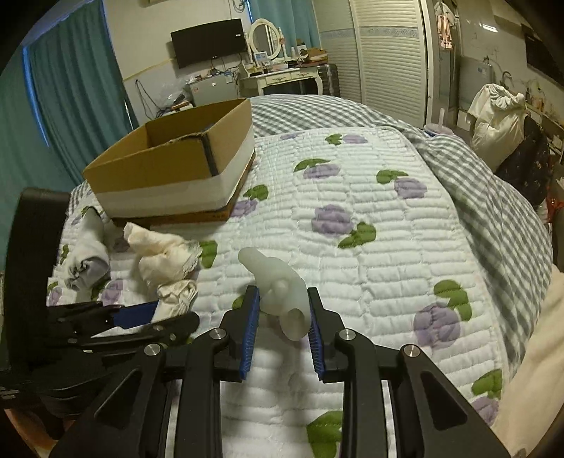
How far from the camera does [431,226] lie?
195mm

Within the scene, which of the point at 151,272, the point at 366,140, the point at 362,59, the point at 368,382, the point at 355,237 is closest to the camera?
the point at 368,382

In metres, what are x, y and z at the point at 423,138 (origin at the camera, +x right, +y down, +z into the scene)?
(0.245, -0.169, 0.290)

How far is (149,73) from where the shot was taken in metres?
1.33

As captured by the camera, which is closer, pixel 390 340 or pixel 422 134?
pixel 390 340

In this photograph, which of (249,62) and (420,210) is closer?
(420,210)

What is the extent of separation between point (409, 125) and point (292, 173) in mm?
300

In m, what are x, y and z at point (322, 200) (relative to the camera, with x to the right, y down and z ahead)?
(0.046, -0.039, 0.238)

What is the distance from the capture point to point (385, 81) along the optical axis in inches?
64.05

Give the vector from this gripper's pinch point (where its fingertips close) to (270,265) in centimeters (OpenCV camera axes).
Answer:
(-0.8, -1.8, 0.6)

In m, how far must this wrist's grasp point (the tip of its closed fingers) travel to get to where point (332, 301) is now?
0.05

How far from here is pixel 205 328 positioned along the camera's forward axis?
0.497 ft

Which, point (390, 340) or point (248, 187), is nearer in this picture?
point (390, 340)

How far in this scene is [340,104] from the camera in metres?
0.43

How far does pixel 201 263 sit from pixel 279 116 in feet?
1.33

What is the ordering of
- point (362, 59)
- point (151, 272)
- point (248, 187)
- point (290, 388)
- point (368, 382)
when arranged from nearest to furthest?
point (368, 382) → point (290, 388) → point (151, 272) → point (248, 187) → point (362, 59)

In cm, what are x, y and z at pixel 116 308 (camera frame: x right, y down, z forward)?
(-14.0, 6.1, 13.8)

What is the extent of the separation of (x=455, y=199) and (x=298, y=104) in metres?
0.43

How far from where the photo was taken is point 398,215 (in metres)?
0.21

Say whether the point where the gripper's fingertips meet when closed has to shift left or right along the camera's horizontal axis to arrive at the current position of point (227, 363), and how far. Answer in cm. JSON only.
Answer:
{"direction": "left", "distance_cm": 1.9}

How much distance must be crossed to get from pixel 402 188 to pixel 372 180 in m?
0.04

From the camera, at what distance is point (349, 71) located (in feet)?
6.23

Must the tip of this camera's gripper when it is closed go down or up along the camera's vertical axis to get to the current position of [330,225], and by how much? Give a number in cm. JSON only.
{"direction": "up", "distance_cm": 4.7}

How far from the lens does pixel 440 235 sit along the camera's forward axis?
18.7 centimetres

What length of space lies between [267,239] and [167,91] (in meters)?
2.07

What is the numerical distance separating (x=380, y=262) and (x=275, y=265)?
0.10 metres

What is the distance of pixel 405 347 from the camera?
2.40 inches
